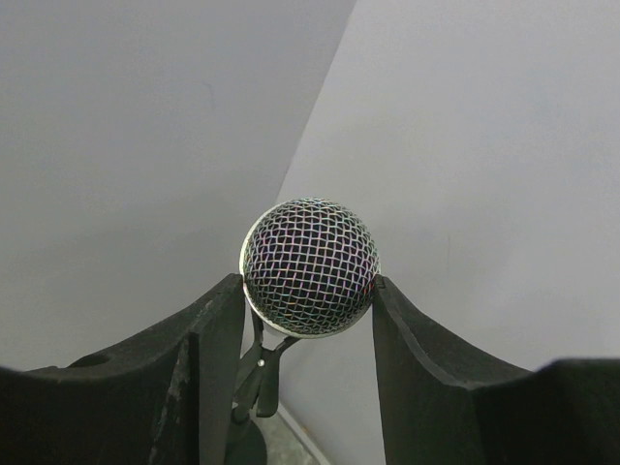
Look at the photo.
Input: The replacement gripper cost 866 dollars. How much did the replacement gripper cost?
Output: The replacement gripper cost 866 dollars.
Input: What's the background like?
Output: The background is plain, pale grey surfaces that look like walls.
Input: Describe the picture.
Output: Two dark gripper fingers hold a round, mesh-covered object with a pale rim, like a microphone head, in front of plain grey surfaces.
Input: The microphone seen at (309, 260) — depth? Answer in a sentence.
Output: From the lens, the microphone seen at (309, 260) is about 14.2 cm away.
Input: What's the camera's distance to point (579, 41)? Answer in a sentence.
Output: Point (579, 41) is at a depth of 24.7 cm.
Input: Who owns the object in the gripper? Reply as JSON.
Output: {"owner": null, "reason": "The photo can't show who owns it."}
Input: Does point (330, 232) sit beyond the 22 cm mark from the camera? Return a boolean.
Output: false
Input: Guess how far point (550, 156) is from the lens. Answer in a sentence.
Output: From the viewpoint of this photo, point (550, 156) is 27.7 cm away.
